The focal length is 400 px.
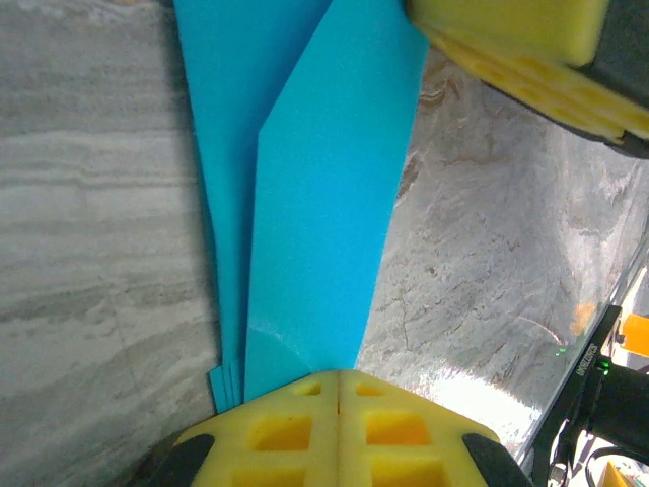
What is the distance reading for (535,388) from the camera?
0.788 ft

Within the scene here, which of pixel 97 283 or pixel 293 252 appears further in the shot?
pixel 293 252

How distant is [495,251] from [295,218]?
10.5cm

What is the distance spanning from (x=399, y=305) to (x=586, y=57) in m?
0.070

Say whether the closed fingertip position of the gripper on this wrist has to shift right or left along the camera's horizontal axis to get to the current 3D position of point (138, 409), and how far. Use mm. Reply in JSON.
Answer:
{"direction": "left", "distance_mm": 32}

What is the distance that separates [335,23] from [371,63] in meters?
0.012

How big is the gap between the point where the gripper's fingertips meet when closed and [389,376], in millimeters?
27

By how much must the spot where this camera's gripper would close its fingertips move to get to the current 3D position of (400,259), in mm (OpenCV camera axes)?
(18, -31, 14)

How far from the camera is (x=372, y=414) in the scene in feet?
0.232

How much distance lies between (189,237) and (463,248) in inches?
3.83

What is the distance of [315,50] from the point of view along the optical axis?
71 millimetres

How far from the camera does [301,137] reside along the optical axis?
0.072 metres

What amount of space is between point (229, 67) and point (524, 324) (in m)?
0.190

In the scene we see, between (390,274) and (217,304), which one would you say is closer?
(217,304)

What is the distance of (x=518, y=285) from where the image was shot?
180 mm

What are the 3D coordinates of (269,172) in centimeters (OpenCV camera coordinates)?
(-1.0, -1.2, 6.9)

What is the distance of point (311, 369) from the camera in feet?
0.284

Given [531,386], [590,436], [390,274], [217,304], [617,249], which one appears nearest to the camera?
[217,304]

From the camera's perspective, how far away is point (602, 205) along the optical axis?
276mm

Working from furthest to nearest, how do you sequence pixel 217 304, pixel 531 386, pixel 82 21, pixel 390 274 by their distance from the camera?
1. pixel 531 386
2. pixel 390 274
3. pixel 217 304
4. pixel 82 21

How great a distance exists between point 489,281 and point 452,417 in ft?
0.316

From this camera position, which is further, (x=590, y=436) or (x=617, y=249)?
(x=617, y=249)

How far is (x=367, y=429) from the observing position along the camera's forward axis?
7.0cm

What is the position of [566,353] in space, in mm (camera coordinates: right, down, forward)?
(171, 79, 284)

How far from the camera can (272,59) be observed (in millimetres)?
65

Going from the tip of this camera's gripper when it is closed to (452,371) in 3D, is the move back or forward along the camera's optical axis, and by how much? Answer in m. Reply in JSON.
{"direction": "forward", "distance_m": 0.053}

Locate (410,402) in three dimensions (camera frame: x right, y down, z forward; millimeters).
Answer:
(15, 29, 74)
